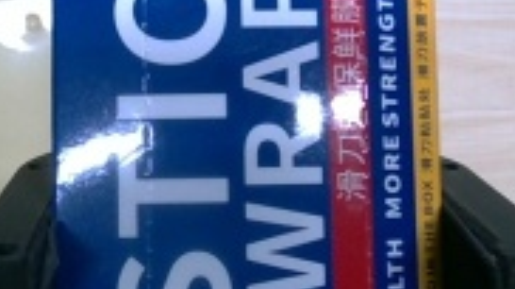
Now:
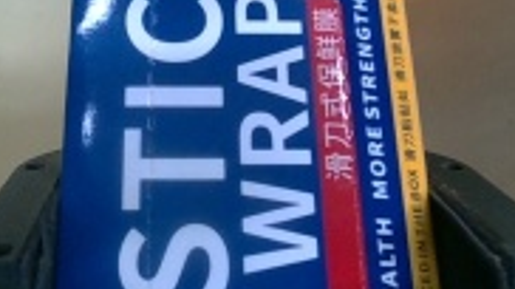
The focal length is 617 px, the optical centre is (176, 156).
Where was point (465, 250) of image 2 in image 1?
on the gripper
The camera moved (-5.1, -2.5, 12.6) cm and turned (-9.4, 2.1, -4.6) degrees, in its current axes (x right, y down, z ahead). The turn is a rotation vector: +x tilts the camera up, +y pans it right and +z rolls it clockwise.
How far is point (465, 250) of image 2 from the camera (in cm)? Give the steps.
In image 1: it moves with the camera, so can't triangulate
Depth: about 7.8 cm
